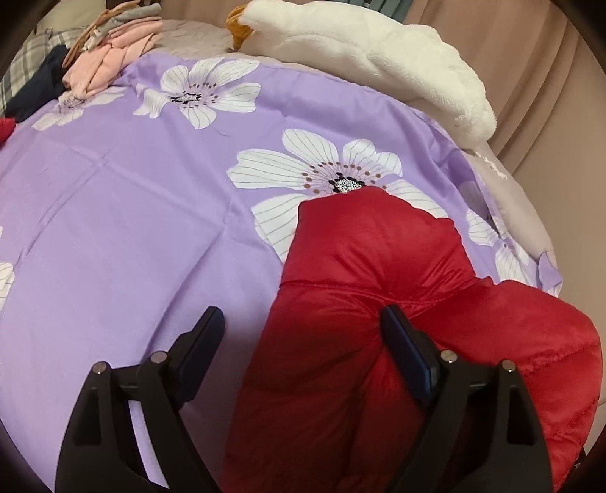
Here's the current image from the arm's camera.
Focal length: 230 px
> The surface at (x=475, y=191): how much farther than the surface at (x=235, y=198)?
10.2 centimeters
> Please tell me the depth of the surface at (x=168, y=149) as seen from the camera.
18.7 centimeters
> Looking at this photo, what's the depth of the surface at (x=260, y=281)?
13.9 centimeters
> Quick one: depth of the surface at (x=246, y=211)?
16.5 centimeters
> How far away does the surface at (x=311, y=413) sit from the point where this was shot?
7.8 centimeters
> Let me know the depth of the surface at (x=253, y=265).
14.5 centimeters
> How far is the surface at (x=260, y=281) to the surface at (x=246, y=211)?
5.5 centimeters
